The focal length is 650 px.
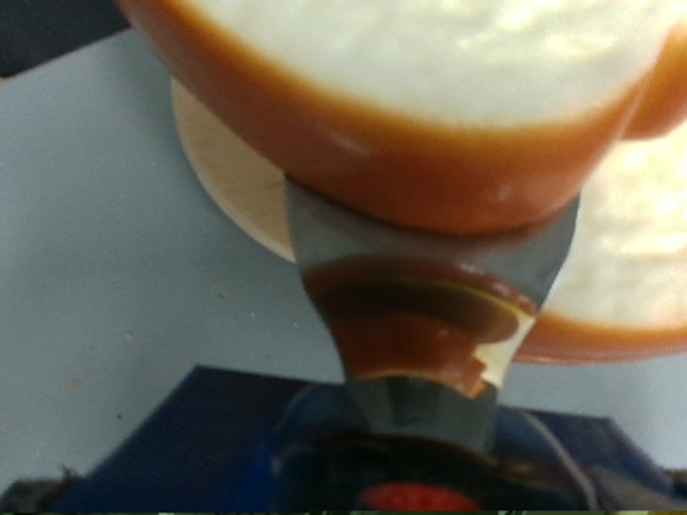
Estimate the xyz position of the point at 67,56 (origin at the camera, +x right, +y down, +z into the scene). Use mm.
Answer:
(-75, -52, 172)

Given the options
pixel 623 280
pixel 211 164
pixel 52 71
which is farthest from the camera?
pixel 52 71

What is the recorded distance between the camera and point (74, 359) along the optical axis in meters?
0.153

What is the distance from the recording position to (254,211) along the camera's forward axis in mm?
144

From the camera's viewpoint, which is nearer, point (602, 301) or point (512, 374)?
point (602, 301)

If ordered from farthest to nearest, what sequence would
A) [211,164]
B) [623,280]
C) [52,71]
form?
1. [52,71]
2. [211,164]
3. [623,280]

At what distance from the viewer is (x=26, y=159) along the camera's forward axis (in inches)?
6.46

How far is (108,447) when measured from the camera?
14.9cm

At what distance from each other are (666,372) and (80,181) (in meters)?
0.146

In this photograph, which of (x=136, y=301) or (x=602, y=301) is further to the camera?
(x=136, y=301)

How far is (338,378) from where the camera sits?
0.497 ft

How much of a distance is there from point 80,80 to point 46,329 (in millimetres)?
64

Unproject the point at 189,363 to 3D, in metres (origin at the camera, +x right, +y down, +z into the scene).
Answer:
(-0.038, 0.025, 0.152)

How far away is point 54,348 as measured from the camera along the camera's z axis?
15.4 centimetres

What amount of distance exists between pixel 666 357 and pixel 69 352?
13.8cm

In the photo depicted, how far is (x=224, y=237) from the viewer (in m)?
0.159

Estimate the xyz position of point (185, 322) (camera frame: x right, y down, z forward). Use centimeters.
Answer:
(-4.0, 1.6, 15.4)

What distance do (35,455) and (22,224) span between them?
55 mm

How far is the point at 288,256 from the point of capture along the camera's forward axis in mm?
145

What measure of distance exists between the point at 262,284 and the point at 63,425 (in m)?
0.055

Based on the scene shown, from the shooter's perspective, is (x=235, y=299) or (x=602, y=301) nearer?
(x=602, y=301)

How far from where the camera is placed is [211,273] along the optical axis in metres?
0.157
